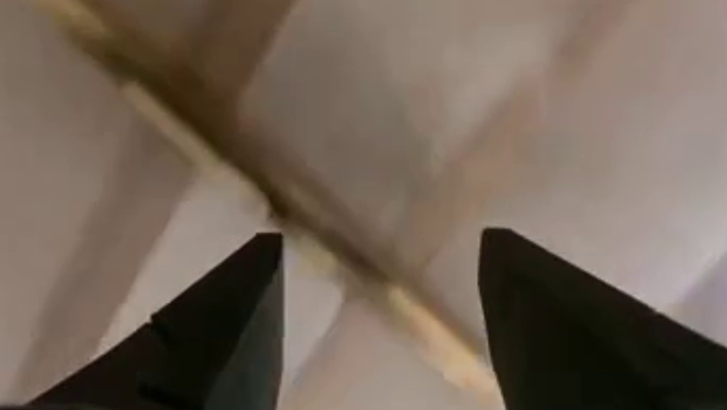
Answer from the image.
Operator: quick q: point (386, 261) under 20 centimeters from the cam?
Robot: yes
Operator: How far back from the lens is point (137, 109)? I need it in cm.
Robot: approx. 11.0 centimeters
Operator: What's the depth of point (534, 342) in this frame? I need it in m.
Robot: approx. 0.086 meters
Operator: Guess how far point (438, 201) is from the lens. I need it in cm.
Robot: approx. 12.1 centimeters
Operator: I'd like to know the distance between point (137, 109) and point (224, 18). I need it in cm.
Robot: approx. 2.1 centimeters
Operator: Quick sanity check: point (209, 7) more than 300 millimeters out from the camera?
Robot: no
